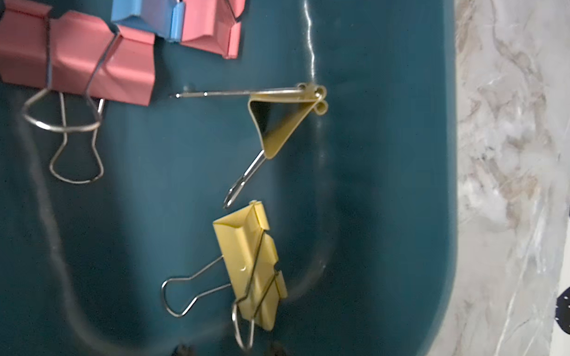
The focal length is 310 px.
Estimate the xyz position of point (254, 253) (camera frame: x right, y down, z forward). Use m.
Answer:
(-0.015, 0.033, 0.145)

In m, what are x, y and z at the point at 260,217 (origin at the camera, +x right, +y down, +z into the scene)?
(-0.013, 0.018, 0.153)

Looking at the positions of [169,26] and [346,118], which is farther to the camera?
[346,118]

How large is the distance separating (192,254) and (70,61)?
0.090 metres

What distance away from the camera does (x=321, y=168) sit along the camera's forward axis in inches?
6.94

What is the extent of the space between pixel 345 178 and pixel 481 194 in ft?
0.499

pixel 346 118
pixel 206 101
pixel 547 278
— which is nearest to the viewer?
pixel 206 101

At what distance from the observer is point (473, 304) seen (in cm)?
27.9

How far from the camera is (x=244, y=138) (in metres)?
0.152

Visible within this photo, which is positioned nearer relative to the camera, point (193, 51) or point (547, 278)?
point (193, 51)

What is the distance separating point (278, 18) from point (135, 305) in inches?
5.63

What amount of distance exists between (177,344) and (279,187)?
3.43 inches

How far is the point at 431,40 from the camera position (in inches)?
5.00

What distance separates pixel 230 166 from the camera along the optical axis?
0.150m

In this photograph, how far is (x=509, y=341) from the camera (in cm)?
31.5

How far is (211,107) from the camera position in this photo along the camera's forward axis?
5.58 inches

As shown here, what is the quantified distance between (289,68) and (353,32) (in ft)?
0.105

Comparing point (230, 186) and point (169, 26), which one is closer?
point (169, 26)

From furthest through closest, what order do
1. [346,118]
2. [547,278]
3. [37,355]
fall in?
[547,278]
[346,118]
[37,355]

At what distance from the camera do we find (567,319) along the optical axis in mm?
384

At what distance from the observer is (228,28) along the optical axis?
13.3 centimetres

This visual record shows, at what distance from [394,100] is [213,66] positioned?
0.262 ft

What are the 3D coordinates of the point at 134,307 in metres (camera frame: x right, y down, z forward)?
(-0.068, 0.054, 0.130)
